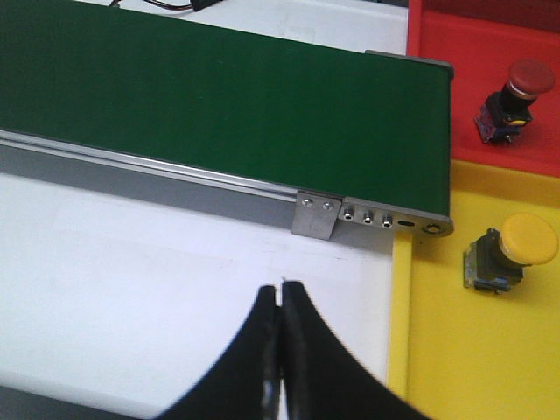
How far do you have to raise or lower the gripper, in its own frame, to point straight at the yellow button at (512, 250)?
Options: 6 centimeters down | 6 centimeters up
6 centimeters down

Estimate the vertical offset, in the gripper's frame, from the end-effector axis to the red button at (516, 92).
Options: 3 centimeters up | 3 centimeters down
3 centimeters up

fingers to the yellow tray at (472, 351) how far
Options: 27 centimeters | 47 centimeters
27 centimeters

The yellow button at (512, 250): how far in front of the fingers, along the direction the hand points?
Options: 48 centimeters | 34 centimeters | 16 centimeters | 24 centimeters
16 centimeters

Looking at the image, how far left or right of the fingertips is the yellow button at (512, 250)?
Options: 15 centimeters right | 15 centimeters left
15 centimeters right

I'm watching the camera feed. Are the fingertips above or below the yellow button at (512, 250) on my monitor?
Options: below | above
below

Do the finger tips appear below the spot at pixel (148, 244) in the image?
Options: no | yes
yes

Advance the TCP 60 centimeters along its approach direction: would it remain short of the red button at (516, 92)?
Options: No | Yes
No

